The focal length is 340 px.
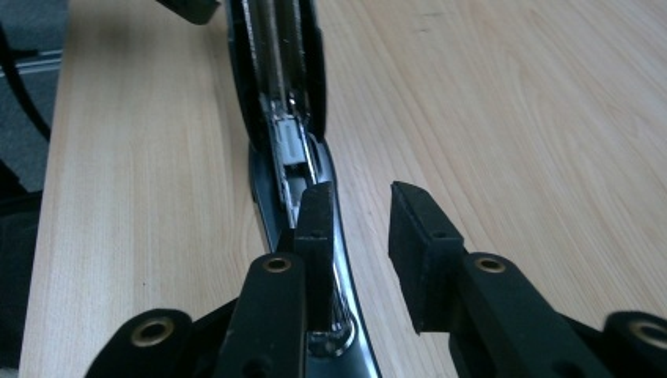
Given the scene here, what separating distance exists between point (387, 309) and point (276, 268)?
0.438ft

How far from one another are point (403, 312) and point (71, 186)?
0.216 metres

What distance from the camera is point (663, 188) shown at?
0.235 meters

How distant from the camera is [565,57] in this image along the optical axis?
0.297m

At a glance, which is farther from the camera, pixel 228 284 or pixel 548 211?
pixel 548 211

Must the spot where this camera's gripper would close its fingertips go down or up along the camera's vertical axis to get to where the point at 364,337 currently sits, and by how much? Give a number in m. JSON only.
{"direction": "down", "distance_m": 0.066}

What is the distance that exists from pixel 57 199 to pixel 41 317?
70 millimetres

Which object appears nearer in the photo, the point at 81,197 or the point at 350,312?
the point at 350,312

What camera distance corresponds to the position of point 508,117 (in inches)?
10.23

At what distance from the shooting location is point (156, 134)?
0.773 feet

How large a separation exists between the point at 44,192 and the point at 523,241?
0.297m

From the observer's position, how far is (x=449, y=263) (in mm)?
70

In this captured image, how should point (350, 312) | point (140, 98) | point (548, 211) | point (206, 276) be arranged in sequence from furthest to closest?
1. point (140, 98)
2. point (548, 211)
3. point (206, 276)
4. point (350, 312)

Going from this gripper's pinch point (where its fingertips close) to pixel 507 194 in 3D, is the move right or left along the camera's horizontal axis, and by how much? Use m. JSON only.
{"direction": "right", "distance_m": 0.107}

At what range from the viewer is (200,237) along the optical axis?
202 millimetres

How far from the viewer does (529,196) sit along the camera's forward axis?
0.227m

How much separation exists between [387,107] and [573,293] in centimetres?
16.8

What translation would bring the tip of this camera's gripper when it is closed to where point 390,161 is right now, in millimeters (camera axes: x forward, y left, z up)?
(123, -31, 25)

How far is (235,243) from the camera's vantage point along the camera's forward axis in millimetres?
201

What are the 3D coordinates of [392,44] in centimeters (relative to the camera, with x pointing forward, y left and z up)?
(29.3, -5.1, 12.3)

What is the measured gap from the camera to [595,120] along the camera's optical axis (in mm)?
263

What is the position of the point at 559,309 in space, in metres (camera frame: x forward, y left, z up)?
(0.192, -0.128, -0.068)

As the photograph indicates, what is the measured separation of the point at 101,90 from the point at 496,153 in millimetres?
292

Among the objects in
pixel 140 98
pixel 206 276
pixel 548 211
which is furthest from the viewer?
pixel 140 98

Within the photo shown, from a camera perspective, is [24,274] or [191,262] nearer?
[191,262]

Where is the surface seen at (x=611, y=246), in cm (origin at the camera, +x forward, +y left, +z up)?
(21.2, -17.4, -3.6)

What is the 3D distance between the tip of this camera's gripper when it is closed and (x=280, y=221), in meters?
0.087
